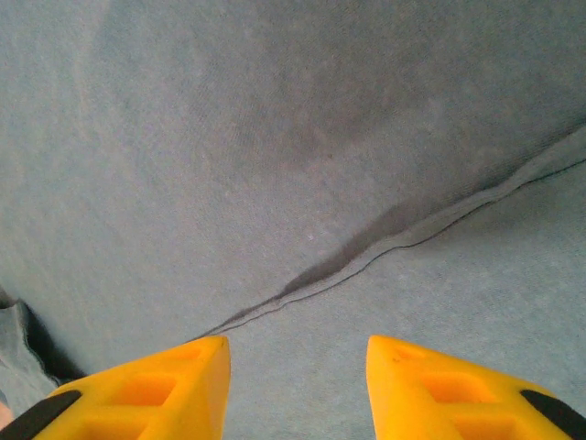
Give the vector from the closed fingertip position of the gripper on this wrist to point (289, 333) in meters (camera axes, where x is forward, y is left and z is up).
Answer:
(0.072, 0.004, -0.019)

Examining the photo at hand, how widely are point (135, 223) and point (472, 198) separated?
15.6cm

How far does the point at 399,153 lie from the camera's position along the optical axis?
11.1 cm

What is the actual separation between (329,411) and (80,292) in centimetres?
18.1

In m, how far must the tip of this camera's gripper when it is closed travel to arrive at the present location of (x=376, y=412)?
0.023

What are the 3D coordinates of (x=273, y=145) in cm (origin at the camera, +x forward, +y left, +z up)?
(13.0, 0.8, 2.6)

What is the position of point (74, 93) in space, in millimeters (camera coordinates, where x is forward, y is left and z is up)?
(165, 103, 57)

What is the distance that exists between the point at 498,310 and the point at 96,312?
24.0 centimetres

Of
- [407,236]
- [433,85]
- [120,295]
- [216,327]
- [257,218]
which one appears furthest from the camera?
[120,295]

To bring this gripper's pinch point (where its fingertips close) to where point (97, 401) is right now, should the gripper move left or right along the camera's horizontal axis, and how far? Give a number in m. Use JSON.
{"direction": "left", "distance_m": 0.035}

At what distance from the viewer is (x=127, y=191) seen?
0.176 meters

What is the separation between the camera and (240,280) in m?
0.166

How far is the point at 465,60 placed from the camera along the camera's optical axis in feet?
0.309

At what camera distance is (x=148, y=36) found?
13.4 centimetres

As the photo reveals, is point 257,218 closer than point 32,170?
Yes

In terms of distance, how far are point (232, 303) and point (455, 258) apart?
10.6 centimetres

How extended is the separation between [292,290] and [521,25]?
0.386ft

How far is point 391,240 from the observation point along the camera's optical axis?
4.90 inches

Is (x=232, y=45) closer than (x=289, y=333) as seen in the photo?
Yes

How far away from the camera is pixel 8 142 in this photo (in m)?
0.205

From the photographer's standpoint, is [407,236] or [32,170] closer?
[407,236]

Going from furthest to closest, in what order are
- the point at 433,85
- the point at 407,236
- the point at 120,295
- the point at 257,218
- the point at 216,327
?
the point at 120,295 → the point at 216,327 → the point at 257,218 → the point at 407,236 → the point at 433,85

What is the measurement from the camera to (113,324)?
23.7cm

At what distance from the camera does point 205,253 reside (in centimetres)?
16.9

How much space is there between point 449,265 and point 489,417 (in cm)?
6.6

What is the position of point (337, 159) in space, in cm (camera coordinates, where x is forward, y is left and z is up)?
(12.1, -1.4, 2.0)

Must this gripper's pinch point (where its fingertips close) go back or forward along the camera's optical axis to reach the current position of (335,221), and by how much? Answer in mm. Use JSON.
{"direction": "forward", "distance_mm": 38}
